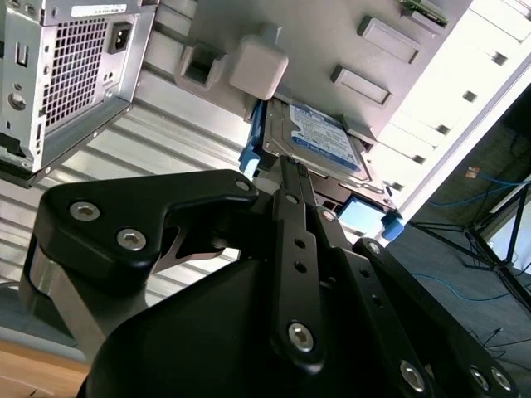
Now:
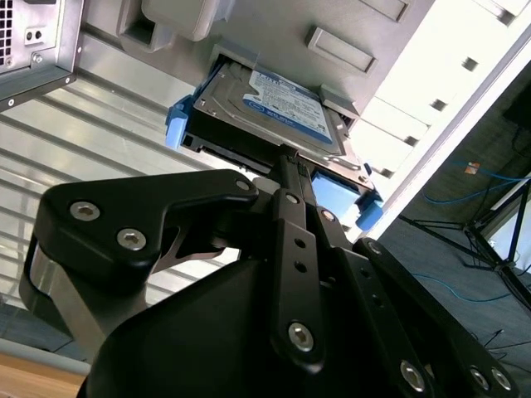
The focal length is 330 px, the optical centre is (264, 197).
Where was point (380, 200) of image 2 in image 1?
[401, 217]
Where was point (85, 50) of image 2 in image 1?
[142, 83]
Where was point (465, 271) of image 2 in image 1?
[465, 271]
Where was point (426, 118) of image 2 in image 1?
[432, 140]
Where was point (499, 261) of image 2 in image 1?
[498, 262]
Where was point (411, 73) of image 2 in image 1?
[419, 103]
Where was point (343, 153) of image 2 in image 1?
[370, 179]
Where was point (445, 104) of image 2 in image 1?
[448, 129]
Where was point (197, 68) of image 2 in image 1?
[238, 99]
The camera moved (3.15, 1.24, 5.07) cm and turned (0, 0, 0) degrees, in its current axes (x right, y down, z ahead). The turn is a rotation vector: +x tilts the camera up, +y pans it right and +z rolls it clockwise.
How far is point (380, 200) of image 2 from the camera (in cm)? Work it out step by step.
Same point in image 1: (401, 217)
Lens distortion: small
With the camera's turn undone = (401, 217) rotated by (0, 0, 0) degrees = (401, 217)
Shift in x = 401 - 380 = 21 px
Pixels from centre = 401 - 264 = 137 px
Depth = (focal length × move right - pixels from centre × move ahead) / shift = (330 × 3.15 - 137 × 5.07) / 21 = (1039.5 - 694.59) / 21 = 344.91 / 21 = 16.4 cm
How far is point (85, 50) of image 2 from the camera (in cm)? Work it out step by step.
Same point in image 1: (142, 83)
Lens distortion: small
With the camera's turn undone = (142, 83) rotated by (0, 0, 0) degrees = (142, 83)
Shift in x = 142 - 85 = 57 px
Pixels from centre = 142 - 264 = -122 px
Depth = (focal length × move right - pixels from centre × move ahead) / shift = (330 × 3.15 - (-122) × 5.07) / 57 = (1039.5 - (-618.54)) / 57 = 1658.04 / 57 = 29.1 cm
